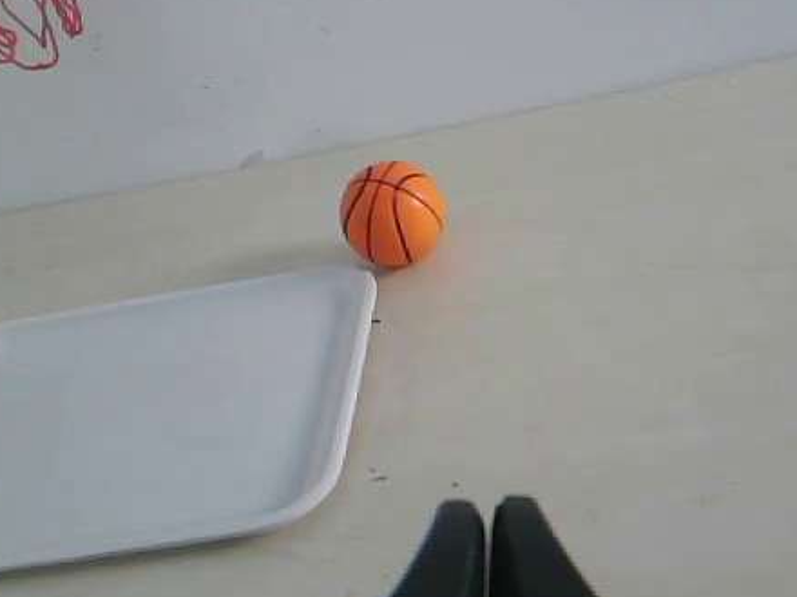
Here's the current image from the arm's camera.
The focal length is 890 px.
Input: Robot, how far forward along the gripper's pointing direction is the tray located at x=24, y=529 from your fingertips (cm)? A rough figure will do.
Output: 25 cm.
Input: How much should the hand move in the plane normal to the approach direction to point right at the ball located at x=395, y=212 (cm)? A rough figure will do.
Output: Left 5 cm, down 4 cm.
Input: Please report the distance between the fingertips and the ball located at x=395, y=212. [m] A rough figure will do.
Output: 0.39 m.
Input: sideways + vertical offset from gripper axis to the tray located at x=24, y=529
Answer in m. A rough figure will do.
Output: Left 0.21 m, down 0.16 m.
